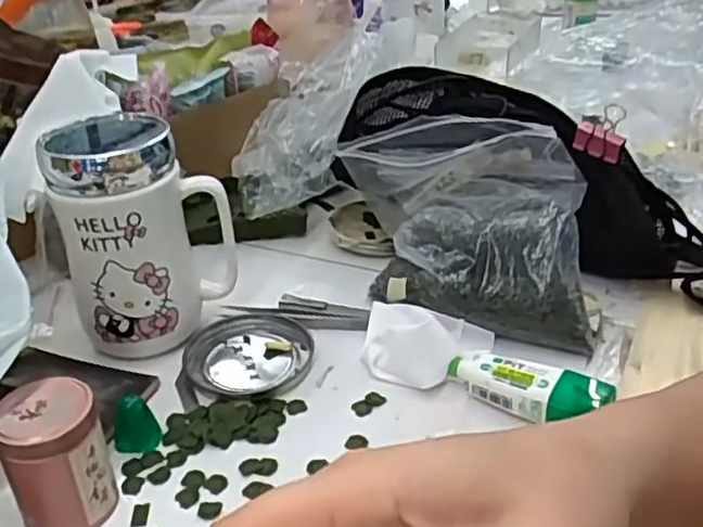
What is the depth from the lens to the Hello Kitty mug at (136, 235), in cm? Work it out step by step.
Opposite edges: (113, 112), (178, 346)
Real span across the view ≈ 15.1 cm
Span in the image = sqrt((178 - 113)^2 + (346 - 112)^2) = 243 px
Focal length ≈ 720 px
Depth = focal length * real span / span in the image = 720 * 15.1 / 243 = 44.7 cm
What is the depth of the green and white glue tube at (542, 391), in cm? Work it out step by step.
Opposite edges: (447, 368), (613, 402)
Real span across the view ≈ 9.3 cm
Span in the image = sqrt((613 - 447)^2 + (402 - 368)^2) = 169 px
Depth = focal length * real span / span in the image = 720 * 9.3 / 169 = 39.6 cm
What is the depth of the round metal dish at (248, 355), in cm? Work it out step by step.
Opposite edges: (182, 355), (314, 355)
Real span across the view ≈ 8.2 cm
Span in the image = 314 - 182 = 132 px
Depth = focal length * real span / span in the image = 720 * 8.2 / 132 = 44.7 cm
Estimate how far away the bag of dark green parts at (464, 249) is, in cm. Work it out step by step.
Opposite edges: (352, 183), (586, 183)
Real span across the view ≈ 15.7 cm
Span in the image = 586 - 352 = 234 px
Depth = focal length * real span / span in the image = 720 * 15.7 / 234 = 48.3 cm
